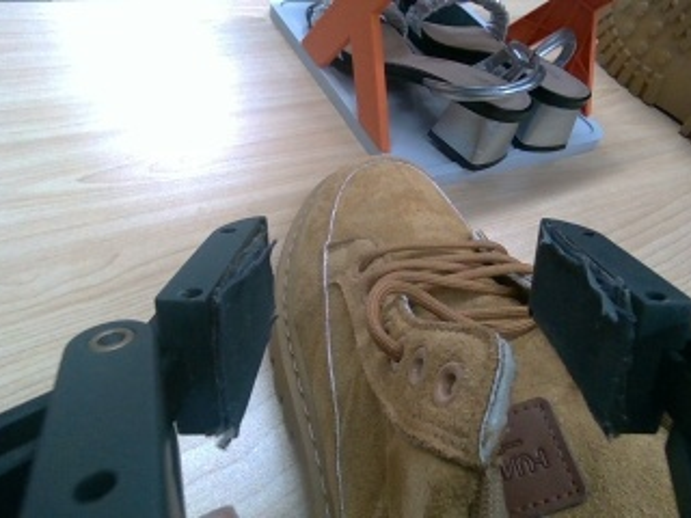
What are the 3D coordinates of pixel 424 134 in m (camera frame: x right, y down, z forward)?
(0.063, -0.098, 0.368)

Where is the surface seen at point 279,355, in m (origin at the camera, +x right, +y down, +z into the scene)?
(-0.031, 0.046, 0.225)

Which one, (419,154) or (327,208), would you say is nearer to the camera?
(327,208)

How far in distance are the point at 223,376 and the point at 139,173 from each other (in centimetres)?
25.0

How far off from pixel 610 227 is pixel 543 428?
0.291 metres

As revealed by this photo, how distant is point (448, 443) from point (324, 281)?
0.390 feet

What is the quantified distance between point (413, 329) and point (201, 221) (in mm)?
195

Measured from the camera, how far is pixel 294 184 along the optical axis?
0.316 metres

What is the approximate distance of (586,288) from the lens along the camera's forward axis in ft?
0.274

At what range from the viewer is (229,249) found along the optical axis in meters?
0.090

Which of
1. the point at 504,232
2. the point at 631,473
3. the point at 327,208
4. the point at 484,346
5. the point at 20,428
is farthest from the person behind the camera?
the point at 504,232

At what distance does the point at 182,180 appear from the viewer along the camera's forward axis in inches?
11.76

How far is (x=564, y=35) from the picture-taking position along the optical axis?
0.350 meters

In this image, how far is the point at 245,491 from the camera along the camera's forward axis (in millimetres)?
201

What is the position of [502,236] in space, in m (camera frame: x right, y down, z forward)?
(0.112, -0.016, 0.328)

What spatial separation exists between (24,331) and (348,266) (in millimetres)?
155

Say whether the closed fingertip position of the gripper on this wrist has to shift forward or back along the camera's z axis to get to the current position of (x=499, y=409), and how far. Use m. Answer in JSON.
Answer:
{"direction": "back", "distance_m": 0.032}

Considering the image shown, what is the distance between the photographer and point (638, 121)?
0.480 meters

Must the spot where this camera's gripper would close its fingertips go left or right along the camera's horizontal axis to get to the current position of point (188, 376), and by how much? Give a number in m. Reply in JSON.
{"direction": "left", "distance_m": 0.042}

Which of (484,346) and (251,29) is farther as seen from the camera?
(251,29)

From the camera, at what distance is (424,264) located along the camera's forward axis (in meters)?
0.175

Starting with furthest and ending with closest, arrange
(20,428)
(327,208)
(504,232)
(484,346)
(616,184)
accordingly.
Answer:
(616,184), (504,232), (327,208), (484,346), (20,428)

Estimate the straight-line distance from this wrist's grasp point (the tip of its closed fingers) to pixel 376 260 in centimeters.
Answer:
7.1

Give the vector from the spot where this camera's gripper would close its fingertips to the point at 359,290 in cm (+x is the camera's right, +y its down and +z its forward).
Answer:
(-1.1, 1.0, 6.8)

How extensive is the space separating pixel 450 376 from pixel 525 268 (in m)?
0.096

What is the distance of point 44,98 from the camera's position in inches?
12.46

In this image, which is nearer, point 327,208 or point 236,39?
point 327,208
